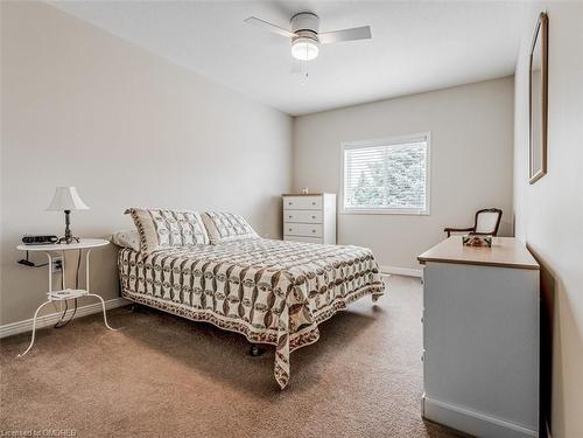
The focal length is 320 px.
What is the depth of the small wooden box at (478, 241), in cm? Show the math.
Edge pixels: (462, 240), (492, 242)
Physical span ≈ 18.8 cm
Span in pixels = sqrt((492 - 462)^2 + (242 - 240)^2) = 30 px
Depth = focal length * physical span / span in pixels = 320 * 18.8 / 30 = 200.5 cm
